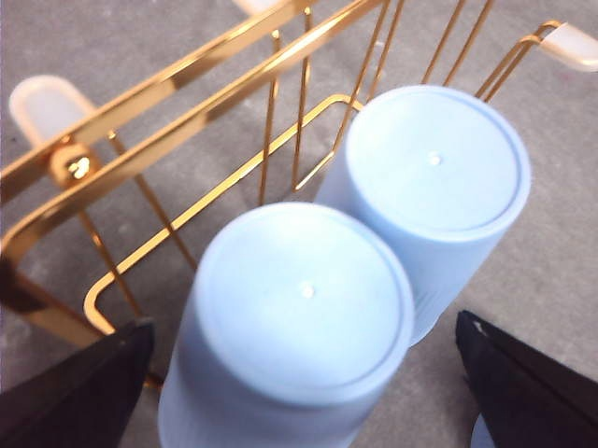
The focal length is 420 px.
<question>distance camera the spot at pixel (311, 217)
Roughly is fine.</question>
<answer>12 cm</answer>
<question>Give the depth of the spot at pixel (433, 345) relative to the camera. Roughly is fine.</question>
<answer>25 cm</answer>
<question>Is the spot at pixel (95, 268) nearer the camera than the spot at pixel (546, 191) is? Yes or no?</question>
<answer>yes</answer>
<question>Report the depth value at the spot at pixel (201, 381). Roughly is fine.</question>
<answer>11 cm</answer>
<question>Is the spot at pixel (474, 334) nearer than 16 cm to the camera or not? Yes or no?</question>
<answer>yes</answer>
<question>How far apart, point to point, are the spot at pixel (474, 334) and the spot at pixel (201, 381)? Roughly is fine.</question>
<answer>7 cm</answer>
